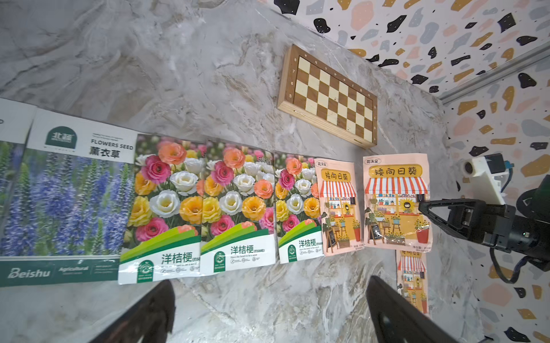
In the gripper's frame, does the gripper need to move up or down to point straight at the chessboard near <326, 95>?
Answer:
up
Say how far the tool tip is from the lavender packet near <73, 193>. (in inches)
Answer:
10.0
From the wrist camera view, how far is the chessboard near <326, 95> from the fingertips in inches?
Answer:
14.7
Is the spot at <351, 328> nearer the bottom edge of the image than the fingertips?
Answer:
yes
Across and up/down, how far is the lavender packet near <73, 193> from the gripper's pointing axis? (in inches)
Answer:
8.7 left, 0.9 down
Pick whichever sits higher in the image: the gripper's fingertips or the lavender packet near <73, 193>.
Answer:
the lavender packet near <73, 193>
